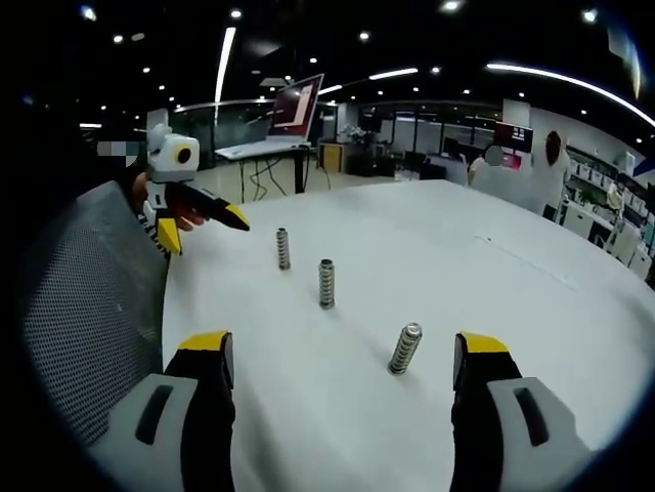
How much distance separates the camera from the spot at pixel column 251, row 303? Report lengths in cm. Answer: That's 23.3 cm.
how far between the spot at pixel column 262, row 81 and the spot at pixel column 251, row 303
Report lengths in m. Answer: Best guess: 5.731 m.
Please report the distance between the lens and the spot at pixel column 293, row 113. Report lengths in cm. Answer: Maybe 68.0 cm.
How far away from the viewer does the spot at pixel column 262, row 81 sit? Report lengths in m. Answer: 3.977 m.
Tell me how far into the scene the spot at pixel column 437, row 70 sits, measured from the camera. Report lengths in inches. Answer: 137.2 in.
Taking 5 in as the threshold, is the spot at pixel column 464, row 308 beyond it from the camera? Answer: Yes
